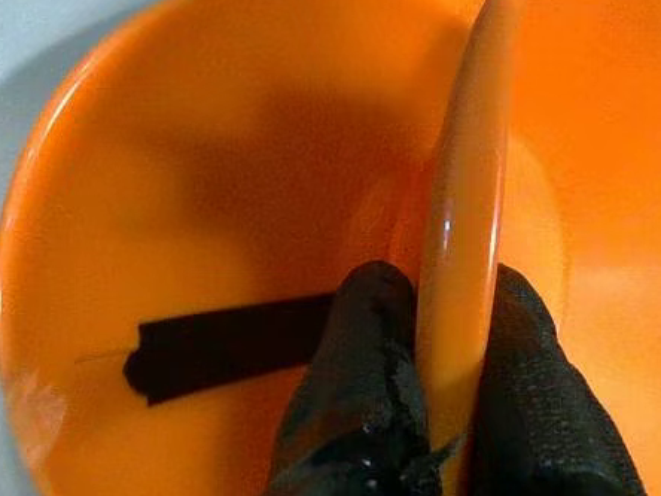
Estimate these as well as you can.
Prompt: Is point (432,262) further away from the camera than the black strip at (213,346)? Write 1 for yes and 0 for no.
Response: 0

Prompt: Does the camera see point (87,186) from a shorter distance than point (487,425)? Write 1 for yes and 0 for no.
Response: 0

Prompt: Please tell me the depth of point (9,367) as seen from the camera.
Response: 4.1 inches

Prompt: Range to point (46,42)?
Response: 4.9 inches

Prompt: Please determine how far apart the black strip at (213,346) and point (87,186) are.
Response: 1.6 inches

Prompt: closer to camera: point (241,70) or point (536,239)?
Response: point (241,70)

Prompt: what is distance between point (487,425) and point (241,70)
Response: 3.7 inches

